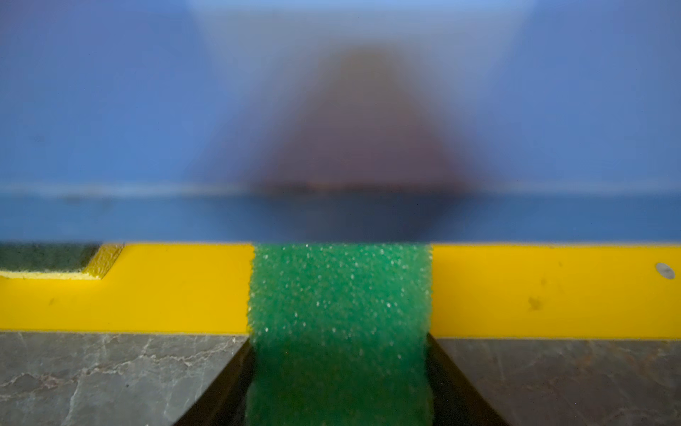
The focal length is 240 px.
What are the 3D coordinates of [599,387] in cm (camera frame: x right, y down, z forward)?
(14.5, 9.2, 13.1)

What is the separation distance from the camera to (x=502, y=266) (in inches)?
5.97

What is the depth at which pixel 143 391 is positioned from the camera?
5.26 inches

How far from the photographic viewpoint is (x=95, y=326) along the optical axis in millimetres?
140

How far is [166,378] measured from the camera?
0.14 meters

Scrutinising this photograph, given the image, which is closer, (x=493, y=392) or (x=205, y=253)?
(x=493, y=392)

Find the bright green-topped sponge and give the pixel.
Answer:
(339,294)

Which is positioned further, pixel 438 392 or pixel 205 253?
pixel 205 253

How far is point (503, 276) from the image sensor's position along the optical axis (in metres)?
0.15

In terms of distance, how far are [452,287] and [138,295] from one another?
19.4 cm

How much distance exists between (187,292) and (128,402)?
2.29 inches

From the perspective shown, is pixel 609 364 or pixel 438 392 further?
pixel 609 364

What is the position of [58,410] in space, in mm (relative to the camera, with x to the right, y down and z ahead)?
(-152, 104, 130)

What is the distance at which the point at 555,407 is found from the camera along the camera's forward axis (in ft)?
0.42

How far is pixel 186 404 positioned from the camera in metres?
0.13

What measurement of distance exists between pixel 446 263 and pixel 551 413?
0.277 feet

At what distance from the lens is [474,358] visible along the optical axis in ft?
0.45
